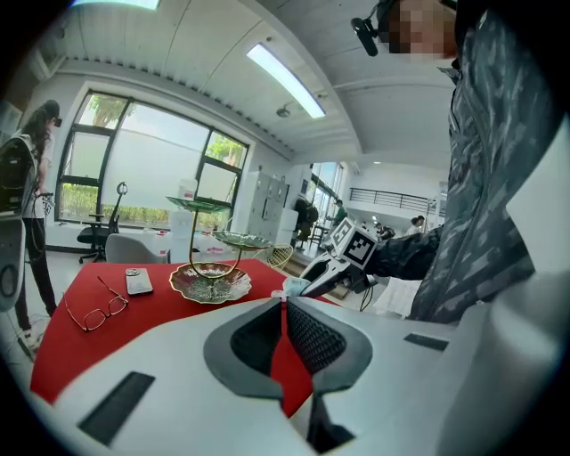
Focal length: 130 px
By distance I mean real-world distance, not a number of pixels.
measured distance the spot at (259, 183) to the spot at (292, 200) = 1.47m
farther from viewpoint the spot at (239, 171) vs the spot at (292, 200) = the spot at (292, 200)
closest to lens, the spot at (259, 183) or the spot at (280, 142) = the spot at (259, 183)
